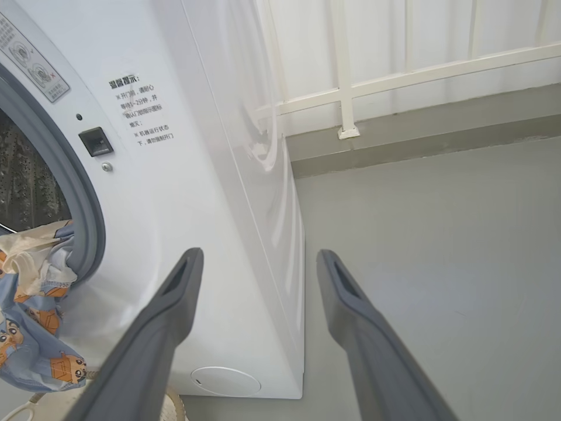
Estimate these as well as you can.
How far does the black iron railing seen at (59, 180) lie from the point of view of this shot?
I can't tell, because I don't see any black iron railing.
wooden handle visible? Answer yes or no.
no
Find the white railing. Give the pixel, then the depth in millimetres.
(409, 76), 806 millimeters
